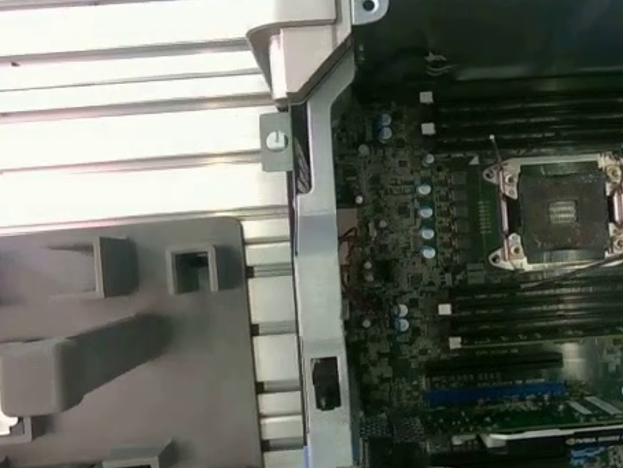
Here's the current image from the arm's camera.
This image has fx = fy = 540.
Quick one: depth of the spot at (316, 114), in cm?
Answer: 22.4 centimeters
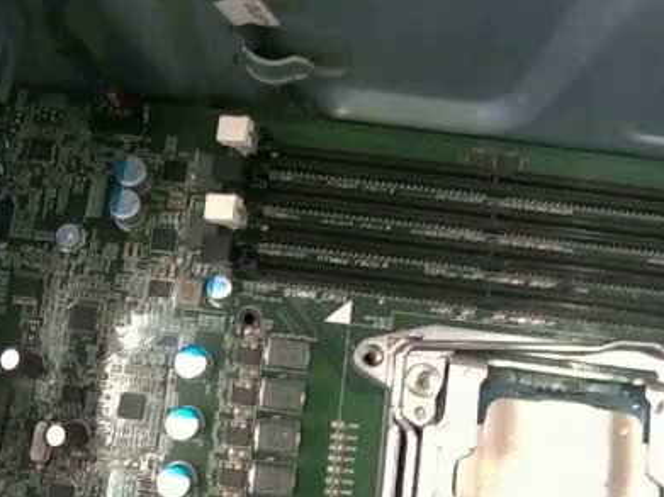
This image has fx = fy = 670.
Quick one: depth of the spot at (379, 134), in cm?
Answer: 18.8 centimeters
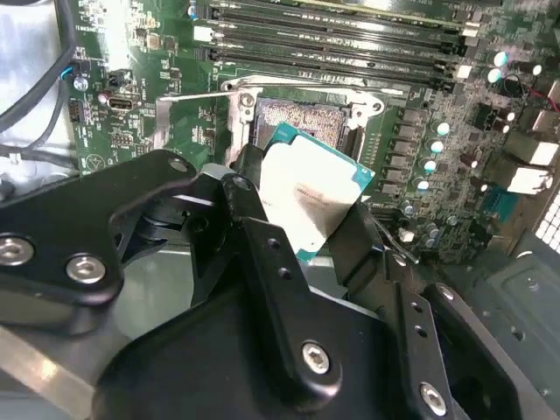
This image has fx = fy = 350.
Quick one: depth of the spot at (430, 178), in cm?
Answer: 25.0 centimeters
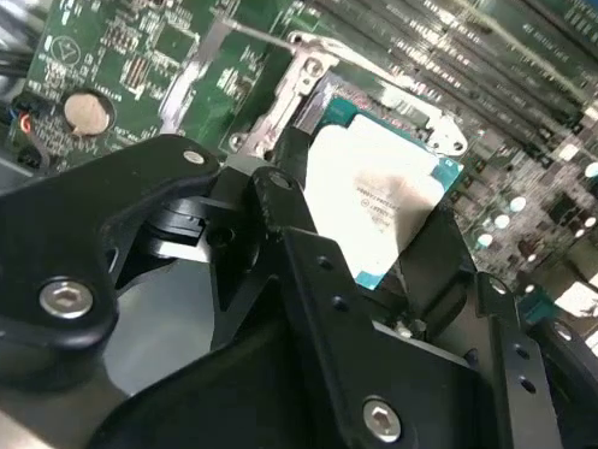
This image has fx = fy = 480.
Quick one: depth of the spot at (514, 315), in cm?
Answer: 10.7 centimeters
